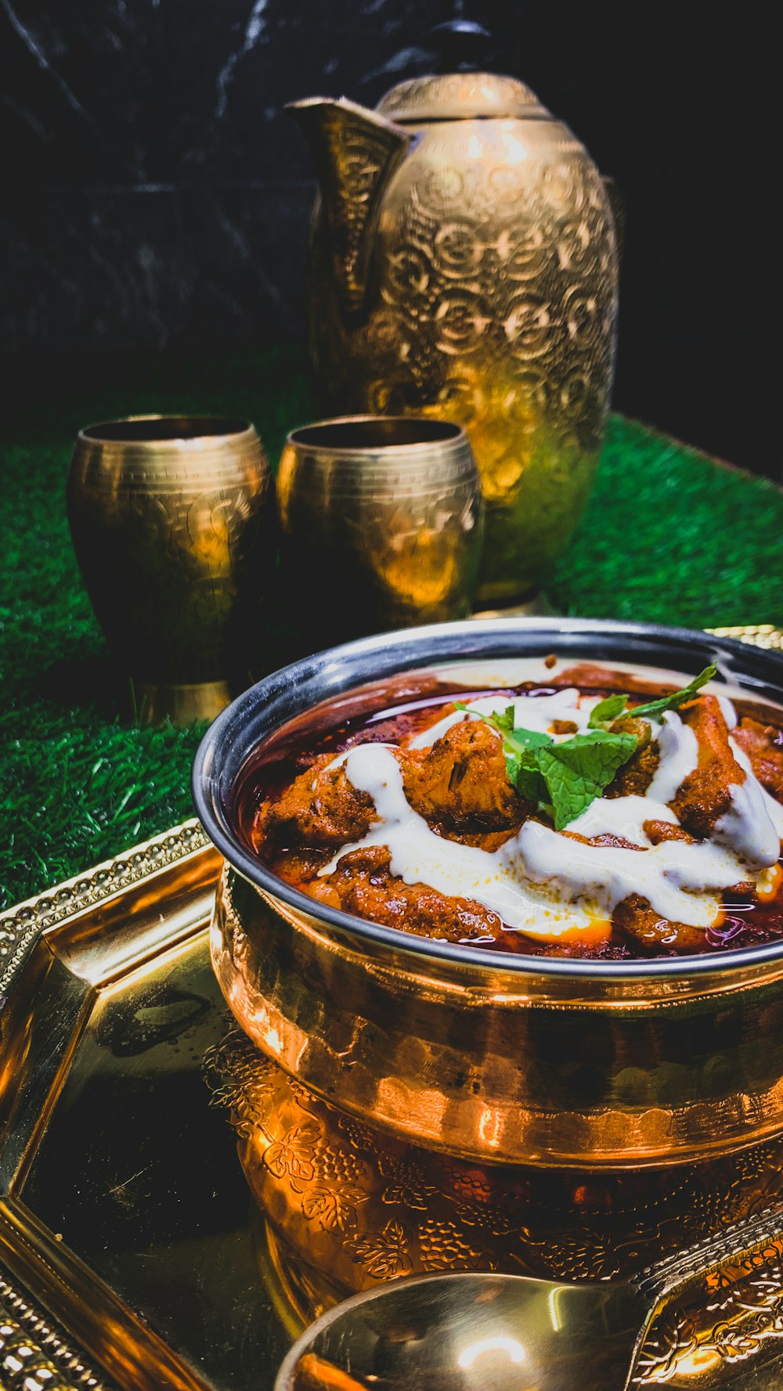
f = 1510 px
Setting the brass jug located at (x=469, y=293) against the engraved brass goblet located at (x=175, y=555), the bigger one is the brass jug.
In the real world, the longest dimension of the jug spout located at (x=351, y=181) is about 85mm.
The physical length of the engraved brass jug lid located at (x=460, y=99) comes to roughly 66mm.
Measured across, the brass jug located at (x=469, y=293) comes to 131mm.
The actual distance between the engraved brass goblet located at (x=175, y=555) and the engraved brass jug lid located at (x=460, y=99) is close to 230mm.
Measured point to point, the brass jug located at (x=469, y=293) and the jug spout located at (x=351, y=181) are 66mm apart.
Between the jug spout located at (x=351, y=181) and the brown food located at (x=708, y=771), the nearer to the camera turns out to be the brown food.
